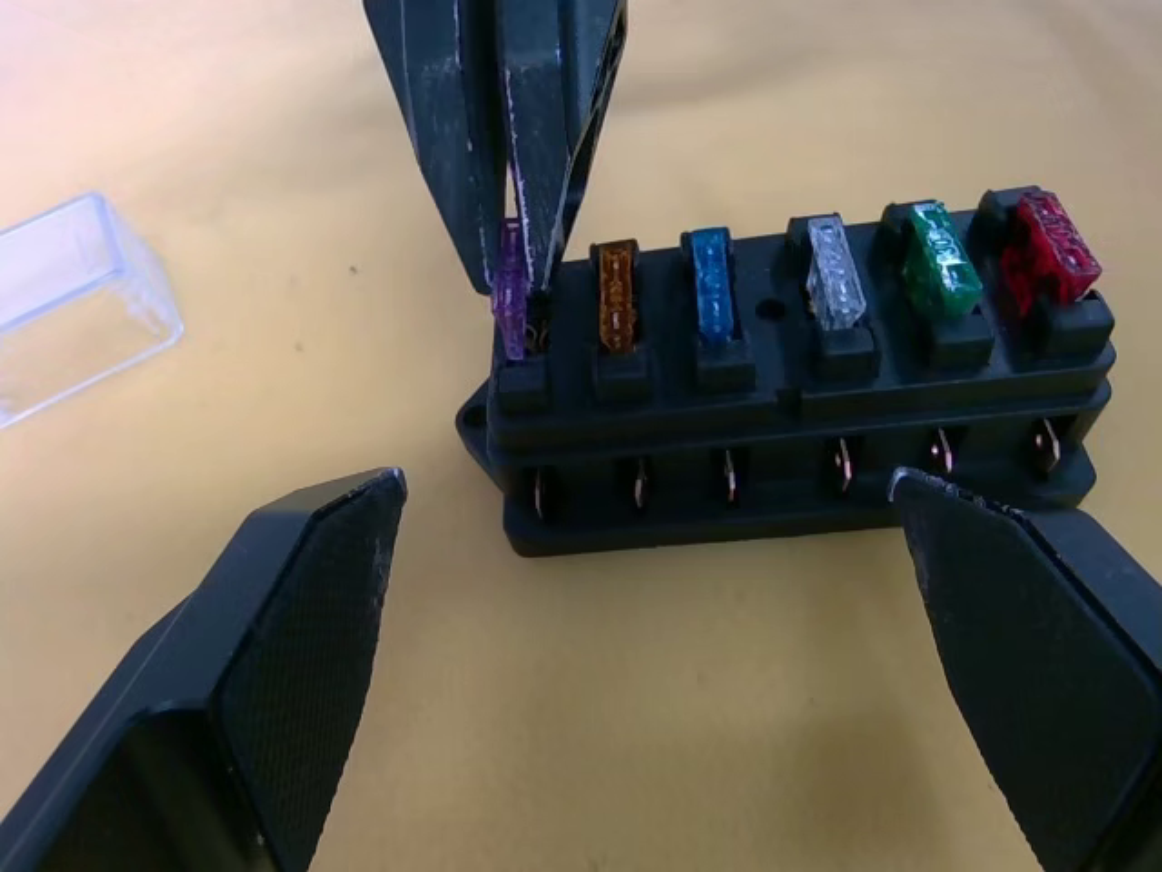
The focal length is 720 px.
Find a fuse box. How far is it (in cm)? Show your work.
Pixel: (712, 389)
Endpoints: (461, 409), (1108, 340)
Size in pixels = √((1108 - 461)² + (409 - 340)²) = 651 px
Actual size ≈ 9.8 cm
Depth = focal length · actual size / size in pixels = 720 · 9.8 / 651 = 10.8 cm
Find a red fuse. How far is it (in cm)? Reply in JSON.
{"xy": [1046, 258], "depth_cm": 10.0}
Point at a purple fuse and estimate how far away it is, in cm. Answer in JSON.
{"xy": [511, 291], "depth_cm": 9.7}
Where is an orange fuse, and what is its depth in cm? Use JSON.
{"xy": [614, 255], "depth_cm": 10.4}
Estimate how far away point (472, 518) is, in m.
0.13
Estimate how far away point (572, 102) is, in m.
0.09
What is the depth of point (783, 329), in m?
0.11
